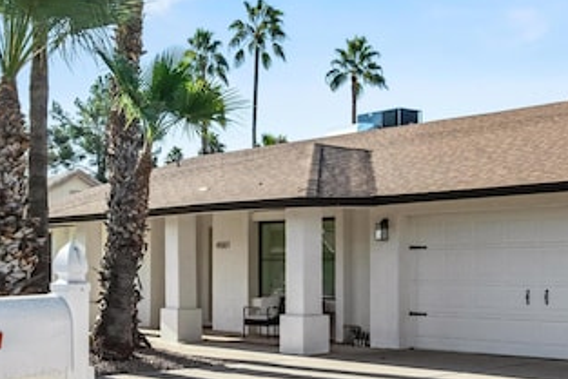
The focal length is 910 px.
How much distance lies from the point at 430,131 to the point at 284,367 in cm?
659

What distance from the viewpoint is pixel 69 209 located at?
894 inches

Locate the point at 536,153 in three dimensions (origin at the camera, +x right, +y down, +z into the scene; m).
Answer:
(4.17, -0.60, 15.20)

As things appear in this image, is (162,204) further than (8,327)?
Yes

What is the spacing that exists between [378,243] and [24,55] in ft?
24.0

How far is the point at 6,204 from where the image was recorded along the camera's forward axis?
40.0ft

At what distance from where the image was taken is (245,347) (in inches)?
674

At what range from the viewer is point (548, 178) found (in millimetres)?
13744

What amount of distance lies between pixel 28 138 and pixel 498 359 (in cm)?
808

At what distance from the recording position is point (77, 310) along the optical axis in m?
3.08

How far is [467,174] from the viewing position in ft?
50.0

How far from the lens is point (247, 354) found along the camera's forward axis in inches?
622

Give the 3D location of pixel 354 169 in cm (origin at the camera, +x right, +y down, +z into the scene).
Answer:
(136, -38, 1753)

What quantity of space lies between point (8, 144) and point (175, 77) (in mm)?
2621

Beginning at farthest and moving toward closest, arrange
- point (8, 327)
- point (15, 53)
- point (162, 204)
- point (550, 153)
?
point (162, 204), point (550, 153), point (15, 53), point (8, 327)

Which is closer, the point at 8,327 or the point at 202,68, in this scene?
the point at 8,327

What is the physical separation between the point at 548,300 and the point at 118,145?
7.28 meters

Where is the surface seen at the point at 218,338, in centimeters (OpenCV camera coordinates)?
(-139, 316, 1913)

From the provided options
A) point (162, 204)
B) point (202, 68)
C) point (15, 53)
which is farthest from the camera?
point (202, 68)

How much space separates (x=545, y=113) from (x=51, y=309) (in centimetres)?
1509

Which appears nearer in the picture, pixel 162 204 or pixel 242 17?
pixel 162 204

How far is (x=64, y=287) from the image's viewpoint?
3079 mm

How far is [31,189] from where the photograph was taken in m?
13.7
